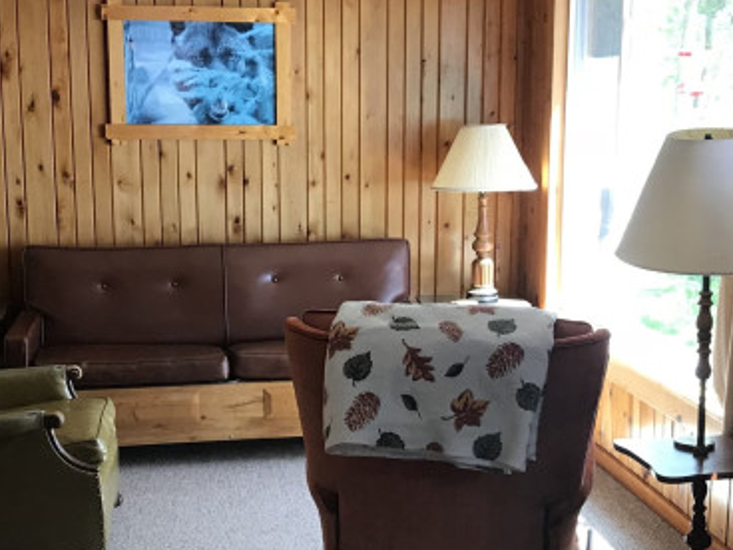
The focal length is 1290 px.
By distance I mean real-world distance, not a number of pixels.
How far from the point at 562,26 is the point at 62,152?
7.35 feet

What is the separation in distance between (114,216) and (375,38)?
4.66ft

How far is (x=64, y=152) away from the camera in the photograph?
5.67 m

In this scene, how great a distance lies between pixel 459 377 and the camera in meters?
3.03

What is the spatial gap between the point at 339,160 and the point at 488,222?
2.52 feet

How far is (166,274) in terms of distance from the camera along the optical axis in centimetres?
558

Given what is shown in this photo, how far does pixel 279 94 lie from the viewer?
582 centimetres

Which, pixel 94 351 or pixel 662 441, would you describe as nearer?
pixel 662 441

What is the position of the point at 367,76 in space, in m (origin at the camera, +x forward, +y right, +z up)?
(5.91, 0.01, 0.90)

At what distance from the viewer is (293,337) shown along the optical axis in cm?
327

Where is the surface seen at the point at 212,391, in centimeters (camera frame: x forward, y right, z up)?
(517, -62, -47)

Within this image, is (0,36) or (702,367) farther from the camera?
(0,36)

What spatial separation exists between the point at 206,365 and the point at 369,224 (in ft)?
3.99

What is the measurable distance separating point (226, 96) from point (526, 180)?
1.39 metres

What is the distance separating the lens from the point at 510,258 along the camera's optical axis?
6195mm

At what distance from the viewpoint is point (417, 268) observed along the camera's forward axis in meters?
6.10

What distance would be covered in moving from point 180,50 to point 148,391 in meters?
1.57

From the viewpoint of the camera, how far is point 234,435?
5.22 m

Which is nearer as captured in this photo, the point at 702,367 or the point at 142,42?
the point at 702,367

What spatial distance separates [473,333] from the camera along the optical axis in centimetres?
306

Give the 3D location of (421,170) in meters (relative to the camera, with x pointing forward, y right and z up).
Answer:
(6.03, 0.26, 0.49)
